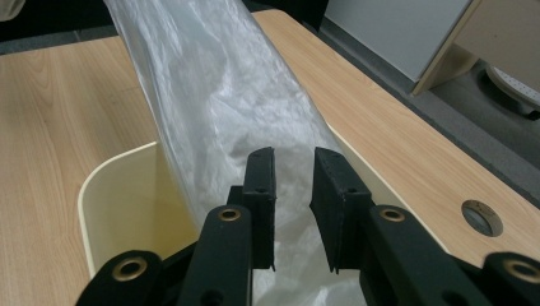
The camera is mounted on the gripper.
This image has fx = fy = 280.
1. Pixel (13,211) is how far from the camera, in m? Round it.
0.27 meters
2. Tell me the distance between the camera and pixel (440,239). Give it in m. Round it.
0.31 meters
3. Distance of pixel (417,36) from the lens, in m? Round it.
1.37 meters
4. Range to pixel (319,24), in m? Round it.
1.58 meters
5. Which one is more distant from the lens: pixel (83,84) or pixel (270,26)?
Pixel (270,26)
